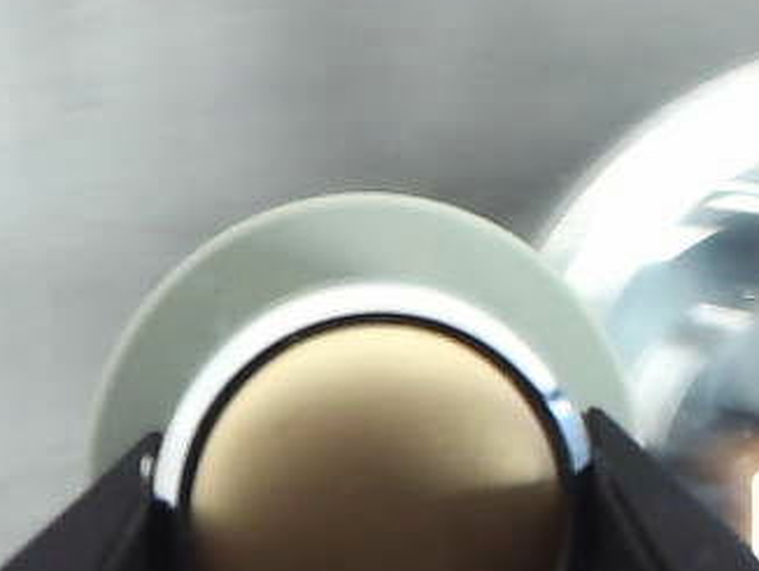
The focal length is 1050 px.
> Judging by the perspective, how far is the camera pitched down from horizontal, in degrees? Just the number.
84
